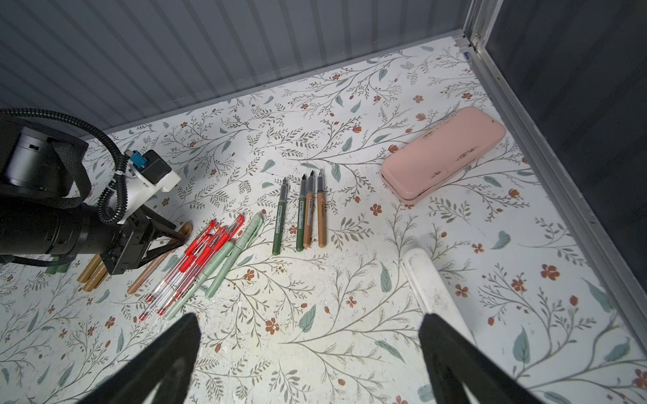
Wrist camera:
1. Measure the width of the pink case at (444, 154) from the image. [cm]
around 7.0 cm
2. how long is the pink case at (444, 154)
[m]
around 0.169 m
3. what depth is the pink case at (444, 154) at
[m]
around 0.310 m
